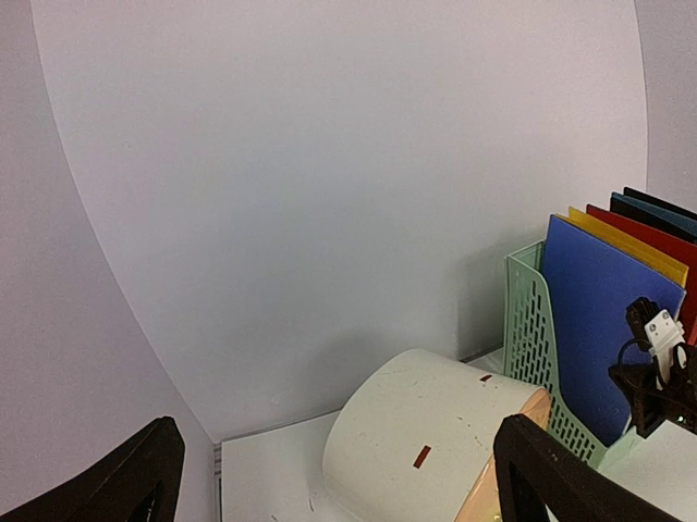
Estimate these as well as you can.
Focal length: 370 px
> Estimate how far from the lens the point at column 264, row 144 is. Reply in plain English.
Relative to the camera, the point at column 264, row 144 sits at a depth of 48.8 cm.
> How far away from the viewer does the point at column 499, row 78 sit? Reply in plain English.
From the look of it, the point at column 499, row 78 is 52.6 cm from the camera.
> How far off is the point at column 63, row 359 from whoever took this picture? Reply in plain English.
From the look of it, the point at column 63, row 359 is 31.4 cm from the camera.
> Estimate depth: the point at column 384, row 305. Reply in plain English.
The point at column 384, row 305 lies at roughly 63.3 cm from the camera.
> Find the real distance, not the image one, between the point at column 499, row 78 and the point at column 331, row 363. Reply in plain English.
The direct distance between the point at column 499, row 78 and the point at column 331, row 363 works out to 57.7 cm.
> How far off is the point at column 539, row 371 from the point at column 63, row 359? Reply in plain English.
Measured point to point, the point at column 63, row 359 and the point at column 539, row 371 are 63.0 cm apart.
